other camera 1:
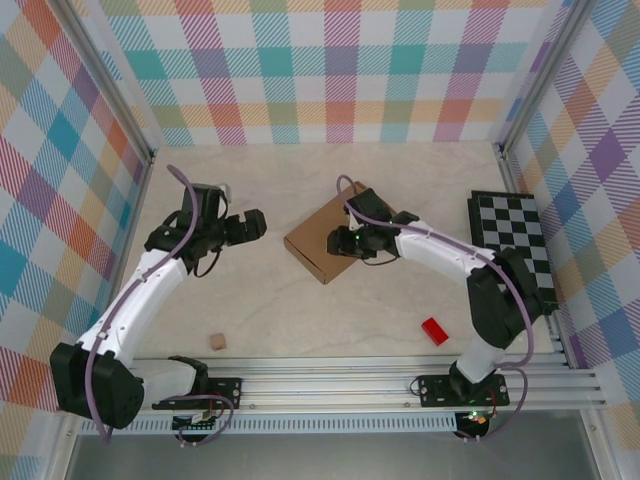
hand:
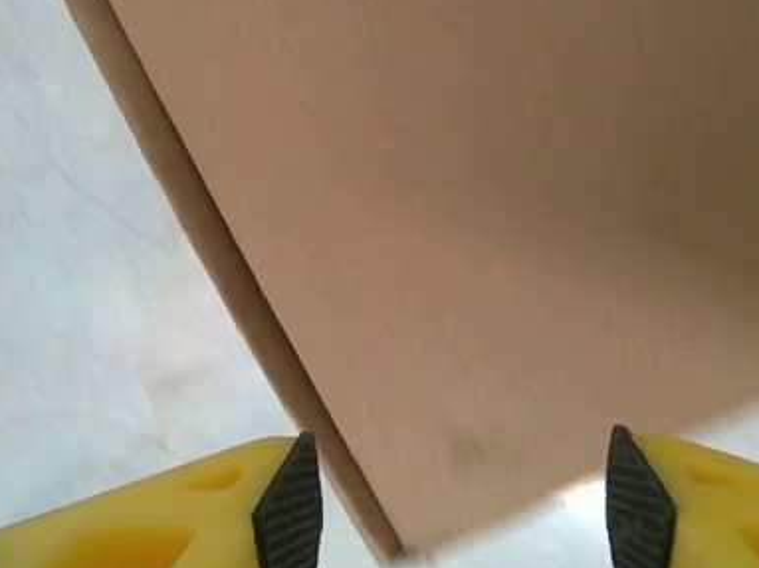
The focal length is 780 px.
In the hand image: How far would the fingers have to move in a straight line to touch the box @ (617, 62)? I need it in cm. 6.6 cm in a straight line.
